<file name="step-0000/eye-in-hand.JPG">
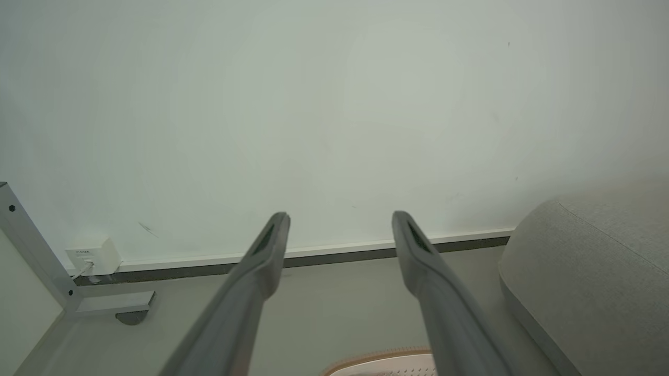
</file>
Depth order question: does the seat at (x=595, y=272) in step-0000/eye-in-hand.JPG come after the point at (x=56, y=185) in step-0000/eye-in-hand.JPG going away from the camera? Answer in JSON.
{"answer": false}
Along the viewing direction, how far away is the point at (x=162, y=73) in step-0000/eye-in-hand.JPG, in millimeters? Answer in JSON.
{"answer_mm": 488}
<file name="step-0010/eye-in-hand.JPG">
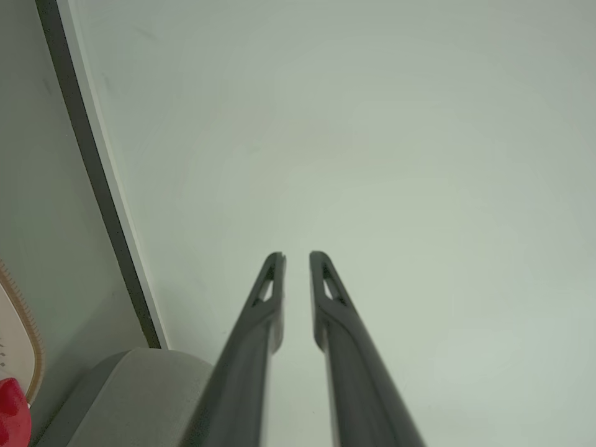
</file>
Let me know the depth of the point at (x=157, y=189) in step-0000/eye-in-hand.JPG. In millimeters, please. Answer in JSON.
{"answer_mm": 601}
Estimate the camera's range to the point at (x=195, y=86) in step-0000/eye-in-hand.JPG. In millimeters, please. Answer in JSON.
{"answer_mm": 508}
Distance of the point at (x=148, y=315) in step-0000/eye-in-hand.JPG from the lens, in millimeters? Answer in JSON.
{"answer_mm": 628}
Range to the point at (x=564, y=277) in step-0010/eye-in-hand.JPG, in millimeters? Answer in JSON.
{"answer_mm": 719}
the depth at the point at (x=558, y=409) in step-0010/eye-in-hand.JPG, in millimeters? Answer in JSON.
{"answer_mm": 961}
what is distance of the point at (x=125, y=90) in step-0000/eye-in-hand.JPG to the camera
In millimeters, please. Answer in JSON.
{"answer_mm": 491}
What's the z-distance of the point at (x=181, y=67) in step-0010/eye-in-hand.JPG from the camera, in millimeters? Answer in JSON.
{"answer_mm": 558}
